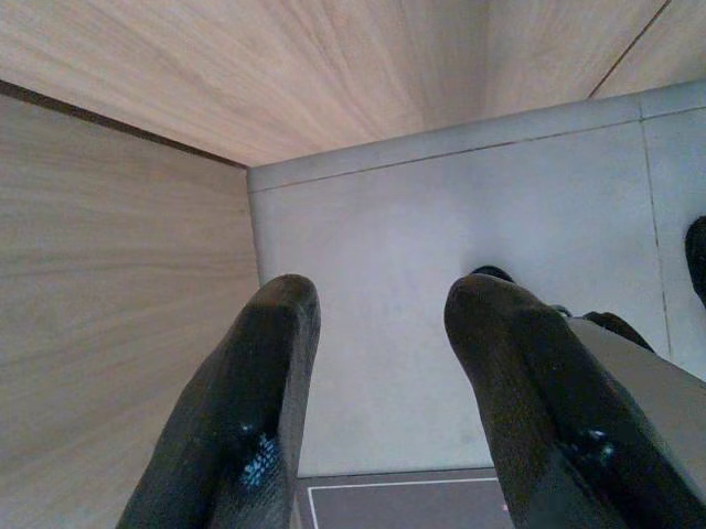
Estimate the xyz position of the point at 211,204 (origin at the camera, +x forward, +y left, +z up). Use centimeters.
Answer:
(61.0, 19.6, 8.1)

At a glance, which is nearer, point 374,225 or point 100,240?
point 100,240

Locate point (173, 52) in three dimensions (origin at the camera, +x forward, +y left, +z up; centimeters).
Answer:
(31.7, 12.9, 15.1)

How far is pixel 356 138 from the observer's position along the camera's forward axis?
0.627m

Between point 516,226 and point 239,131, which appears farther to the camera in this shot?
point 516,226

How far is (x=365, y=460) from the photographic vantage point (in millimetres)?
734

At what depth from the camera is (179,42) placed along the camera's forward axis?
30.5 cm

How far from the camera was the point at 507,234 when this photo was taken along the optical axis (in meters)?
0.655

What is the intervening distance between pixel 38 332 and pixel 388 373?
1.590 feet

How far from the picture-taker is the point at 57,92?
1.159 feet

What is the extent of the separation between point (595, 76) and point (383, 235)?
1.126 ft

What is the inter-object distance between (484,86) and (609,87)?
191 millimetres

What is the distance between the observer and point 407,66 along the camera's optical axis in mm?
401

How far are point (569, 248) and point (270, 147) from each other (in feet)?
1.461

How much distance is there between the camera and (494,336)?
76 mm

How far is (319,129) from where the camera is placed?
22.05 inches

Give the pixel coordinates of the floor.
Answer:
(438, 331)

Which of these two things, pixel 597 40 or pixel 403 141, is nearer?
pixel 597 40
